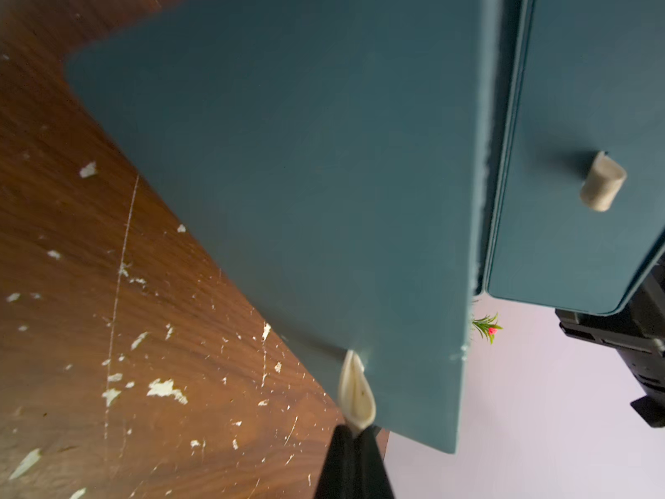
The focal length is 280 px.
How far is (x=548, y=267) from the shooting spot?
171 millimetres

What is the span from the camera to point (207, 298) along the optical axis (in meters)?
0.18

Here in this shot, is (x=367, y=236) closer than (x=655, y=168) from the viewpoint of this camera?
Yes

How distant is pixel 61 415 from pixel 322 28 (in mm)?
165

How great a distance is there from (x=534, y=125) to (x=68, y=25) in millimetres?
182

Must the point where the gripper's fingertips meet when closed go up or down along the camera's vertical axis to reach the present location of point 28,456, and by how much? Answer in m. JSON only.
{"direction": "down", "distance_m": 0.018}

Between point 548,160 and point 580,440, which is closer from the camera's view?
point 548,160

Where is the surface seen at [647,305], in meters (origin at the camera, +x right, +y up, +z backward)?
(0.216, -0.035, -0.175)

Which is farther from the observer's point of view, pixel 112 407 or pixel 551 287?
pixel 551 287

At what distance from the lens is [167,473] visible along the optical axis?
16.0cm

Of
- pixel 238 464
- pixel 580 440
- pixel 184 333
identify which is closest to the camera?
pixel 184 333

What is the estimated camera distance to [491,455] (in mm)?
565

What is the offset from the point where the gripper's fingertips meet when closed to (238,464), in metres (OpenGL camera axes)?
(-0.079, -0.098, -0.119)

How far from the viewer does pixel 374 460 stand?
68 mm

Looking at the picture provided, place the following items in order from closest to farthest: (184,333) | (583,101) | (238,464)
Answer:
1. (583,101)
2. (184,333)
3. (238,464)

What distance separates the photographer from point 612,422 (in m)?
0.52

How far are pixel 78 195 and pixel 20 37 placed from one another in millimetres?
49

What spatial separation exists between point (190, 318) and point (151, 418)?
51mm

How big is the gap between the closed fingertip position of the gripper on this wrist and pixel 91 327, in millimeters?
119

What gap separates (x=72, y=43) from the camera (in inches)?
4.67

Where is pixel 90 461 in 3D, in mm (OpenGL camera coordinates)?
(-111, -91, -128)

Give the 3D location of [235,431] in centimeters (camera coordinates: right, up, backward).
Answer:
(-7.2, -12.9, -20.6)

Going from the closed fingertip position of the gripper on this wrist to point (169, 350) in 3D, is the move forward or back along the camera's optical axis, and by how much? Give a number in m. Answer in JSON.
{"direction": "forward", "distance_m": 0.066}

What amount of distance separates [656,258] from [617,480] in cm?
66.7

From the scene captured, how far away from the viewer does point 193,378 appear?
0.562ft

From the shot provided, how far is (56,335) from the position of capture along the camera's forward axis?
0.12 m

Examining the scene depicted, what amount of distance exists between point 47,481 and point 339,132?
0.17 m
